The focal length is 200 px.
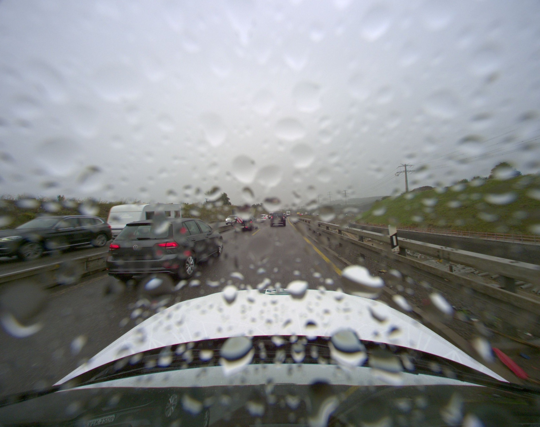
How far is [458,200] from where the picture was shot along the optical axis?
6414 centimetres

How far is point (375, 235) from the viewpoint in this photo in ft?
13.4

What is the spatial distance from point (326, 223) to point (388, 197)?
5.96 meters

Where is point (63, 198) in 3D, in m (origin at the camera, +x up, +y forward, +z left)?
(1.54, 23.26, 24.26)

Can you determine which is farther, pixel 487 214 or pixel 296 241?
pixel 487 214

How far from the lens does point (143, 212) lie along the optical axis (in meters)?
14.4

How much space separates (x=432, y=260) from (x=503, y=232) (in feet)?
41.5

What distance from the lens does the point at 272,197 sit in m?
22.5

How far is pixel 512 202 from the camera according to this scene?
4574 centimetres

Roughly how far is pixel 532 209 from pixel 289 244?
58.3 metres

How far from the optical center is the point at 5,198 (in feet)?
59.9

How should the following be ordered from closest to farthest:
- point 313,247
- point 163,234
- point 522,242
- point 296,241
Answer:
point 163,234 → point 313,247 → point 296,241 → point 522,242

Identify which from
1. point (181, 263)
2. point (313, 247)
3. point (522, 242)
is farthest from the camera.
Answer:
point (522, 242)

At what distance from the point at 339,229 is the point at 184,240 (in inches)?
227

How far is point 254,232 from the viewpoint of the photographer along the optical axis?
632 inches

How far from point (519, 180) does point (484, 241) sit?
32.1 metres

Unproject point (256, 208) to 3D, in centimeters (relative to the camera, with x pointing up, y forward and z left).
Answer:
(28, 1701, 146)

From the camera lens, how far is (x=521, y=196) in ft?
149

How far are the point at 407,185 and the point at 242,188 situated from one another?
13.9 m

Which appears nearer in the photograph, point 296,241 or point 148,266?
point 148,266

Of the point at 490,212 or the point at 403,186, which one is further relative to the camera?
the point at 490,212

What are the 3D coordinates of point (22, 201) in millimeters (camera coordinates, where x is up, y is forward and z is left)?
(1036, 18905, 23485)

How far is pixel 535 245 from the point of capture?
1234 inches
